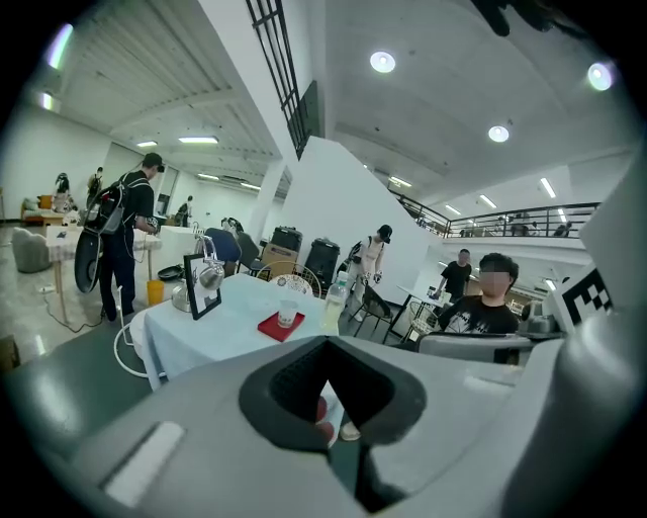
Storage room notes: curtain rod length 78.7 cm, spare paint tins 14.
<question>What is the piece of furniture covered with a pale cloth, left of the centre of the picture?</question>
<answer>A table</answer>
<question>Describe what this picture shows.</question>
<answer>A wide-angle view of a large white indoor space with several people, chairs, and a cloth-covered table holding a few items, with grey equipment in the foreground.</answer>
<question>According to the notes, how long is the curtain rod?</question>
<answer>The curtain rod is 78.7 cm long.</answer>
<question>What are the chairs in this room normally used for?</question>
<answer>Sitting on</answer>
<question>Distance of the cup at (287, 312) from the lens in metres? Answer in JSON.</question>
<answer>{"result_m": 0.49}</answer>
